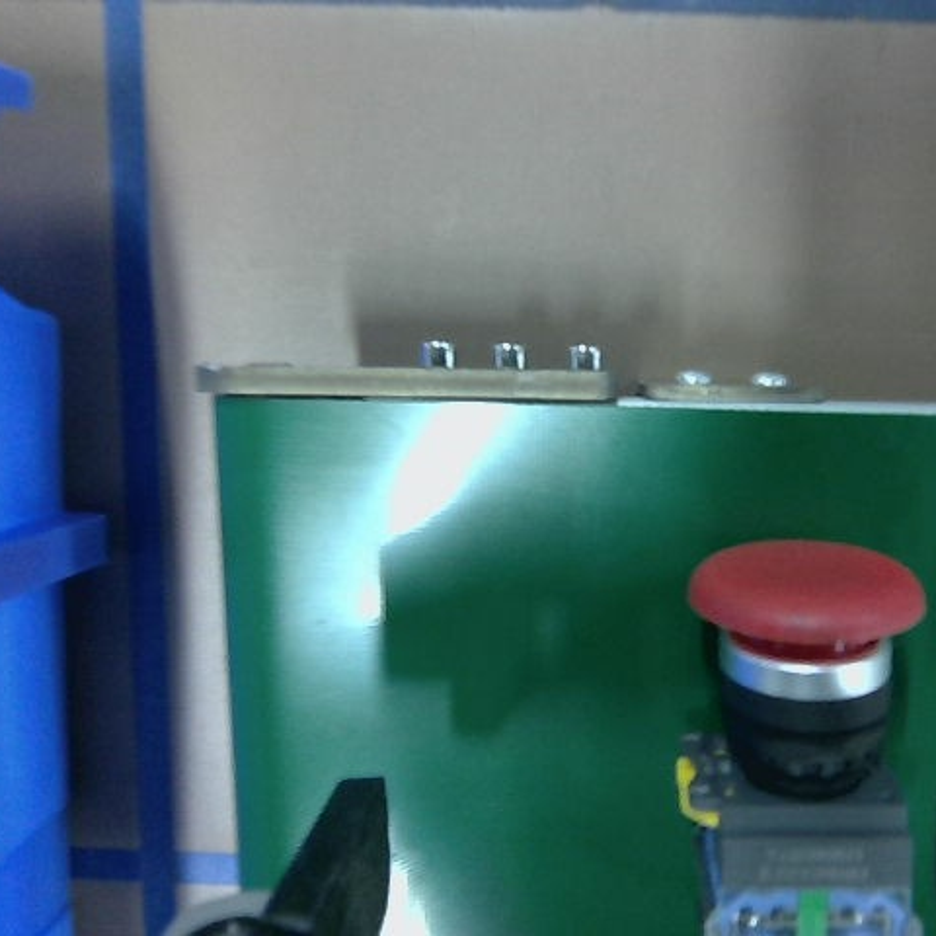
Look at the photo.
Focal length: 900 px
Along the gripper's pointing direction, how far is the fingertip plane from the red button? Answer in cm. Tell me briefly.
Roughly 1.0 cm ahead of the tips.
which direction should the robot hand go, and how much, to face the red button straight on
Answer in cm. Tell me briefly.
Shift 2.4 cm to the right and 3.4 cm up.
